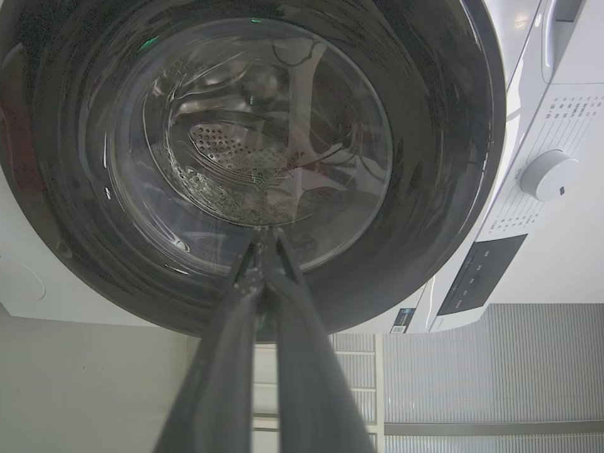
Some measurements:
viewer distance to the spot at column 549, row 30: 29.5cm
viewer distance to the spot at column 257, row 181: 40.2cm
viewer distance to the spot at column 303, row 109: 34.3cm
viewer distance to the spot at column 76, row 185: 32.0cm
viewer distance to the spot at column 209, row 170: 39.0cm
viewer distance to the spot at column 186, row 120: 35.0cm
